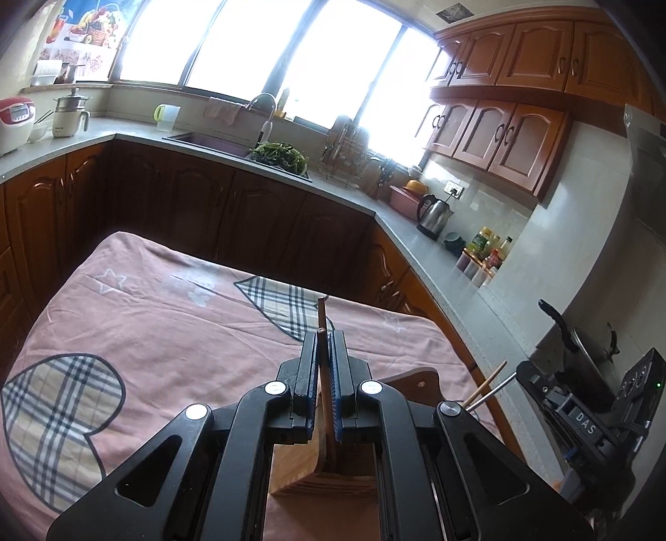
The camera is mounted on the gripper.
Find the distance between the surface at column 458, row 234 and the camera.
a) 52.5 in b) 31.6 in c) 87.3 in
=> a) 52.5 in
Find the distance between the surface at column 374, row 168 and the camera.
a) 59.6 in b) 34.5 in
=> a) 59.6 in
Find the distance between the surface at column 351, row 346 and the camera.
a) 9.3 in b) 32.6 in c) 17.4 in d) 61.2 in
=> c) 17.4 in
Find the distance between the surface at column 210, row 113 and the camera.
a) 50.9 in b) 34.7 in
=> a) 50.9 in
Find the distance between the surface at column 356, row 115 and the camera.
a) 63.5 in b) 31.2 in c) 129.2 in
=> a) 63.5 in
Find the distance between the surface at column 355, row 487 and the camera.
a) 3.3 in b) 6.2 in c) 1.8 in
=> b) 6.2 in
